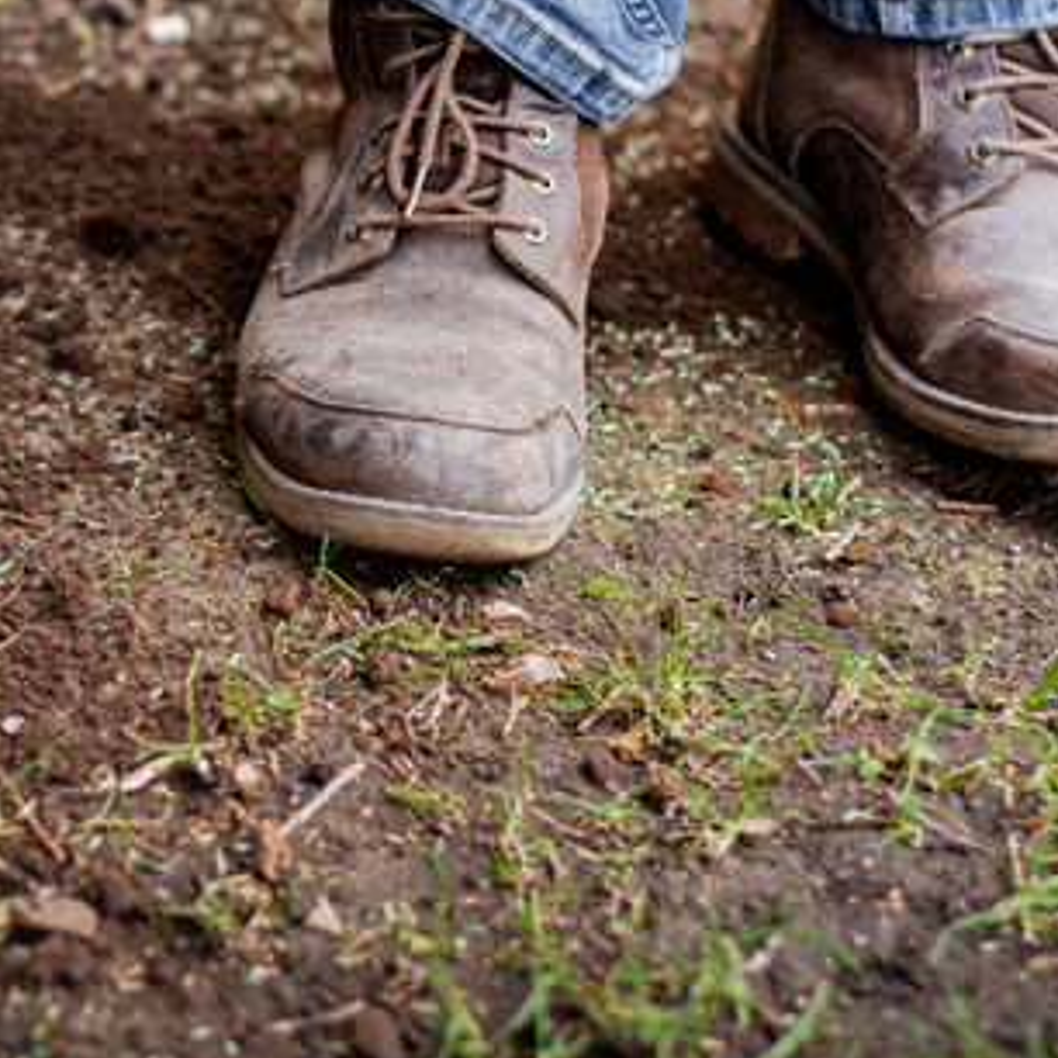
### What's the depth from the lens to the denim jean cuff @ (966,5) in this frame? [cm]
Approx. 86.4 cm

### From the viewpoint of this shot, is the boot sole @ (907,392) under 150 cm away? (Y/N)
Y

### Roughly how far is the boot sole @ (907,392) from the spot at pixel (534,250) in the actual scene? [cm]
Approx. 13.2 cm

